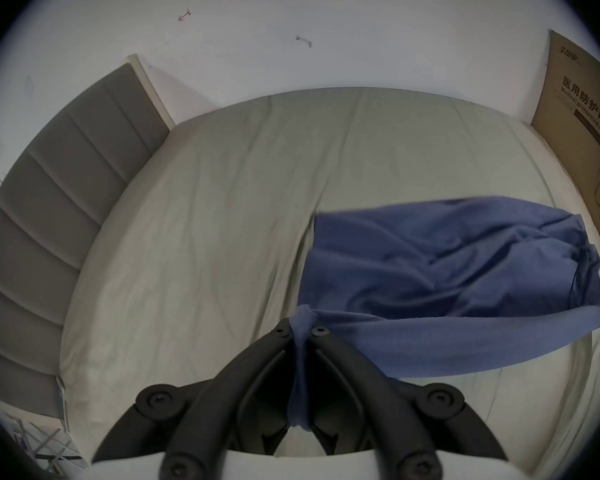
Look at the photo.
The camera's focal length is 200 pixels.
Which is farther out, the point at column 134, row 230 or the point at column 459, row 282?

The point at column 134, row 230.

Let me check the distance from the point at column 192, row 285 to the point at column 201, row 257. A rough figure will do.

4 centimeters.

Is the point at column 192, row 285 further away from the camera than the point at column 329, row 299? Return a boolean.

True

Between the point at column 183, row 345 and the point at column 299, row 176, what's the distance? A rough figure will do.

27 centimeters.

